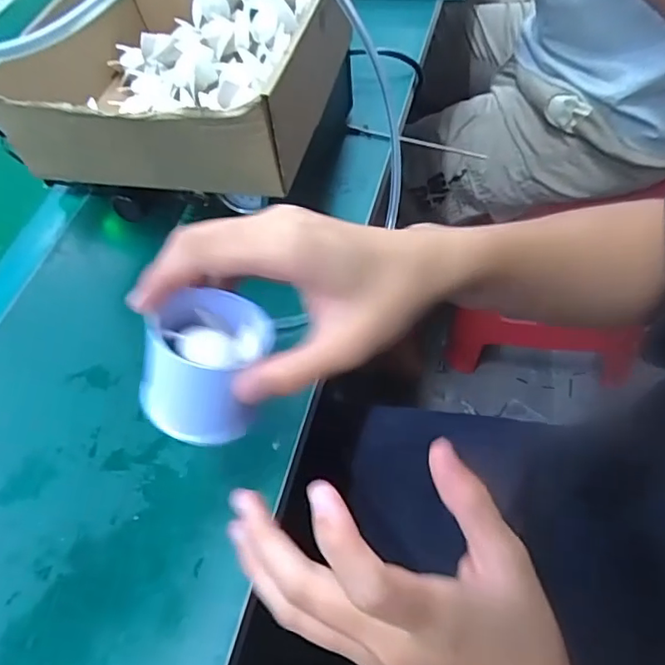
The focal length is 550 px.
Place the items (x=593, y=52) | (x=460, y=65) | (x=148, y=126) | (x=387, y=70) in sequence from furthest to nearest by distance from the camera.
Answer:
(x=460, y=65) > (x=593, y=52) > (x=387, y=70) > (x=148, y=126)

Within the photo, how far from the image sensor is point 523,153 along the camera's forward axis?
2.442ft

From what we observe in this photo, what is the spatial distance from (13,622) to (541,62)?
80.3cm

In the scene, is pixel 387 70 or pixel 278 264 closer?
pixel 278 264

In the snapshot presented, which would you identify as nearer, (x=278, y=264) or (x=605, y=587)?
(x=278, y=264)

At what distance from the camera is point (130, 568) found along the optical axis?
29.0cm

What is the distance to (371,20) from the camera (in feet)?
1.933

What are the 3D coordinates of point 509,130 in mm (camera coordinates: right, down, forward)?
(230, -265, 745)

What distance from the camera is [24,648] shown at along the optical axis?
269 mm

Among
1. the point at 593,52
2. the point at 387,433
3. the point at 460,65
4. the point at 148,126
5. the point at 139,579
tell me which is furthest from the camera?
the point at 460,65

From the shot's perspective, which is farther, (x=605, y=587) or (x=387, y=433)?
(x=387, y=433)

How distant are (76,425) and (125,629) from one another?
0.131 meters

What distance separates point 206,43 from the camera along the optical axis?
41.0 centimetres

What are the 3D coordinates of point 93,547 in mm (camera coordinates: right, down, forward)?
(-135, 121, 296)

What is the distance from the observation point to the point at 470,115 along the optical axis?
0.769 meters

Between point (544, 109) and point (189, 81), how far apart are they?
49.0cm

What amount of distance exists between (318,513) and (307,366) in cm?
6.9

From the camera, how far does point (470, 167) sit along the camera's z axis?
77.8 centimetres

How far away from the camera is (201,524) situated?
0.989 feet

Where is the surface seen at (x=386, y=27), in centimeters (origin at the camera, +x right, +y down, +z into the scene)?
(5.5, -31.5, 58.7)

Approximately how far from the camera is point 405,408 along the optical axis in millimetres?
411

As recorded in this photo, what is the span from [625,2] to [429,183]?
29.6 centimetres

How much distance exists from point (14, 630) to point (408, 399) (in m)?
0.284
